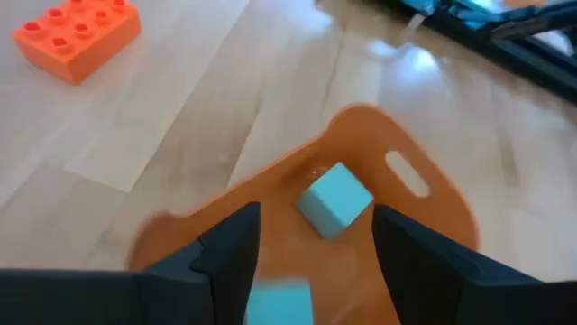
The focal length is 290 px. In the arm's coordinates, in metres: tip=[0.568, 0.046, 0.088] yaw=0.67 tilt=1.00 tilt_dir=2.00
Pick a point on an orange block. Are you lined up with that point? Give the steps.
Orange block: at (68, 41)
Going straight down, the gripper lands at: (267, 265)
Error right in the picture ~ -0.133 m
Error up in the picture ~ 0.108 m
Picture right, in the arm's axes = (cos(yaw), sin(yaw)) = (cos(0.67), sin(0.67)) = (0.784, 0.621)
Picture up, in the arm's axes = (-sin(yaw), cos(yaw)) = (-0.621, 0.784)
Move = error right * picture right + error up * picture up = -0.133 * (0.784, 0.621) + 0.108 * (-0.621, 0.784) = (-0.171, 0.002) m
Goal = tip + move = (0.568, 0.046) + (-0.171, 0.002) = (0.397, 0.048) m
Length of the move = sqrt((-0.171)**2 + 0.002**2) = 0.171 m
Lined up (within 0.02 m)? 0.171 >= 0.02, so no
